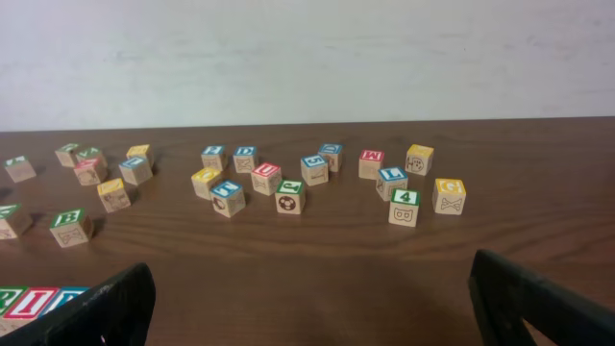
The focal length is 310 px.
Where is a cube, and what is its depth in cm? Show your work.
Pixel: (447, 198)
Edges: (449, 179), (449, 213)
Span in pixels = 213 - 179 = 34 px
Real span ≈ 4.0 cm
Depth = focal length · real span / span in pixels = 310 · 4.0 / 34 = 36.5 cm
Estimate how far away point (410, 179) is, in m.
0.432
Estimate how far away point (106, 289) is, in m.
0.075
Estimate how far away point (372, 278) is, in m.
0.294
